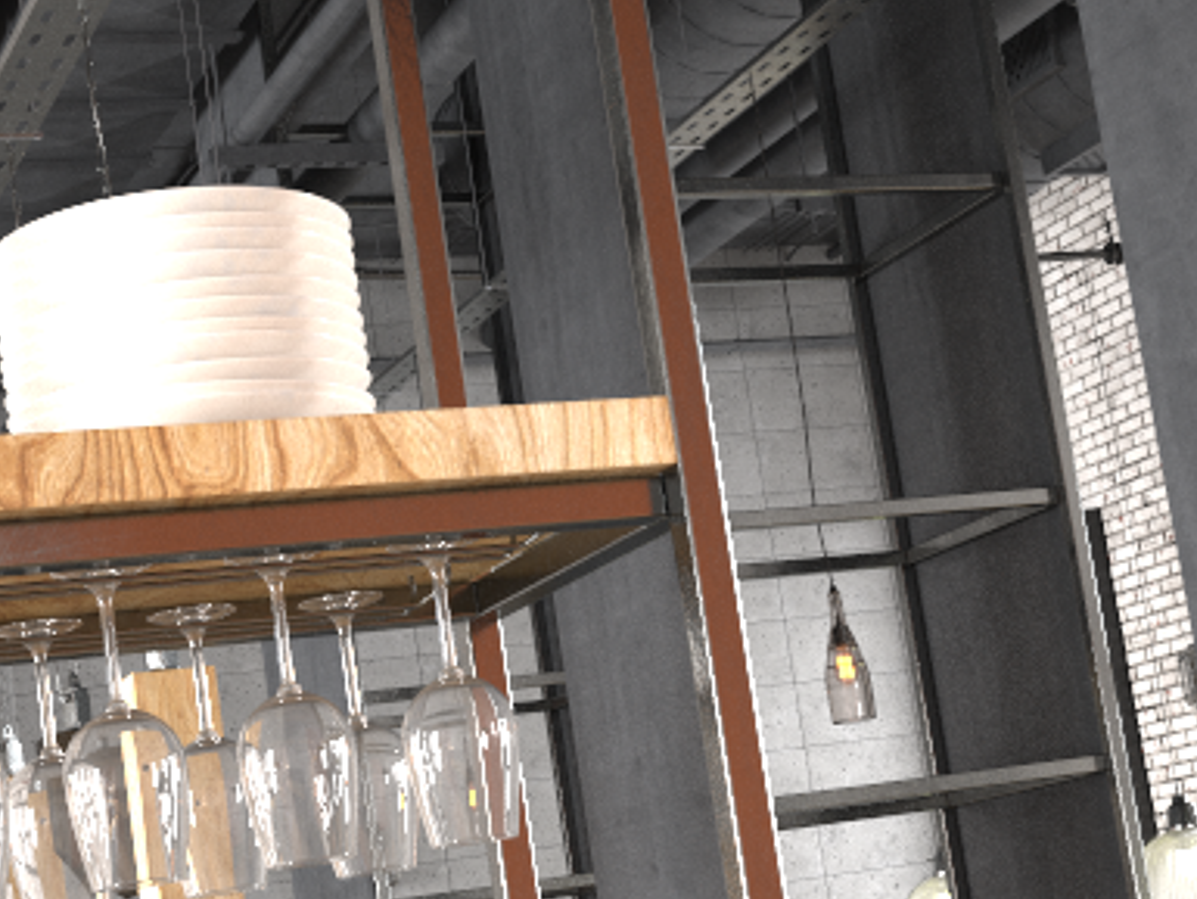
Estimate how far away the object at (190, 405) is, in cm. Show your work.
Edge pixels: (7, 412), (373, 395)
True size ≈ 34.0 cm
Size in the image = √((373 - 7)² + (412 - 395)²) = 366 px
Focal length ≈ 2760 px
Depth = focal length × true size / size in the image = 2760 × 34.0 / 366 = 256.4 cm
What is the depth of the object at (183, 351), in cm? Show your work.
Edge pixels: (0, 360), (366, 342)
True size ≈ 34.1 cm
Size in the image = √((366 - 0)² + (360 - 342)²) = 366 px
Depth = focal length × true size / size in the image = 2760 × 34.1 / 366 = 257.1 cm
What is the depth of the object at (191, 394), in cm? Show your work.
Edge pixels: (5, 396), (374, 398)
True size ≈ 34.2 cm
Size in the image = √((374 - 5)² + (398 - 396)²) = 369 px
Depth = focal length × true size / size in the image = 2760 × 34.2 / 369 = 255.8 cm
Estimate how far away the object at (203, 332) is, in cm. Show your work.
Edge pixels: (0, 325), (363, 325)
True size ≈ 34.1 cm
Size in the image = 363 - 0 = 363 px
Depth = focal length × true size / size in the image = 2760 × 34.1 / 363 = 259.3 cm
